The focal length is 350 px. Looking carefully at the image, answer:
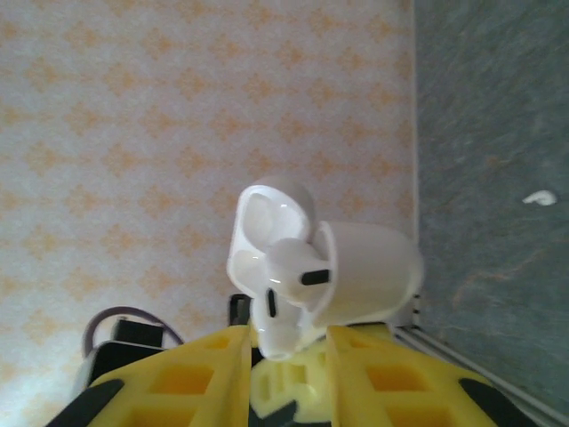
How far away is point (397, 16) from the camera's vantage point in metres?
0.71

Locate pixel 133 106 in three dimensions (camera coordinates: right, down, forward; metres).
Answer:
(-0.275, -0.186, 0.616)

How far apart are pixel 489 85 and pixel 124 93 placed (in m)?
0.58

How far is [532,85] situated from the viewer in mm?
388

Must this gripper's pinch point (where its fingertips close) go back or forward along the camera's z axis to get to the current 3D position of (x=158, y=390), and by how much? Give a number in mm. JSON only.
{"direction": "back", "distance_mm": 26}

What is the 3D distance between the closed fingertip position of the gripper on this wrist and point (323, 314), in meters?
0.01

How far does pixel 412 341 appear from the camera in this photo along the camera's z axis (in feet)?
2.09

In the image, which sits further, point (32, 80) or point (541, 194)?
point (32, 80)

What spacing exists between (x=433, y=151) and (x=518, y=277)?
0.24 metres

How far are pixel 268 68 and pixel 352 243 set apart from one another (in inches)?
25.44

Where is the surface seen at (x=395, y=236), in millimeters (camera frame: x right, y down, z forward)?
(27, 6, 87)

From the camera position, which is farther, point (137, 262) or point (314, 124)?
point (314, 124)

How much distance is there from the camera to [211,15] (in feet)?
2.11

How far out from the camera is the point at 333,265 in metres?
0.08

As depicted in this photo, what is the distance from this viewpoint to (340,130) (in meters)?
0.69

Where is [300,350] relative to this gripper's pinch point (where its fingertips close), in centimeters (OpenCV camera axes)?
(0.4, 0.8, 1.4)

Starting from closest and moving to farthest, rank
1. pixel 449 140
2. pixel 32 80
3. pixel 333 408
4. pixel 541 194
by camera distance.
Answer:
pixel 333 408, pixel 541 194, pixel 449 140, pixel 32 80

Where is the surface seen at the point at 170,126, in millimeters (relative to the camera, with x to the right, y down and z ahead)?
(-213, -152, 627)

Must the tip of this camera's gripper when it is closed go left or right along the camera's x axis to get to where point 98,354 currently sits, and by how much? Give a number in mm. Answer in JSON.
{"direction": "left", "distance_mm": 75}

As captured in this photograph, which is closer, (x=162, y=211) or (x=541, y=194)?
(x=541, y=194)

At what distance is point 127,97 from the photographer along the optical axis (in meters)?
0.61

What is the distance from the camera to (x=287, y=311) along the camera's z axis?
104 mm

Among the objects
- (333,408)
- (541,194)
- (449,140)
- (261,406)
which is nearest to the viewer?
(333,408)

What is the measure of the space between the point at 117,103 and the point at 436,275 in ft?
2.04

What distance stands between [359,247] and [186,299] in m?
0.60

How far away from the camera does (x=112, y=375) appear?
2.58 inches

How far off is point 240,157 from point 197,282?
9.53 inches
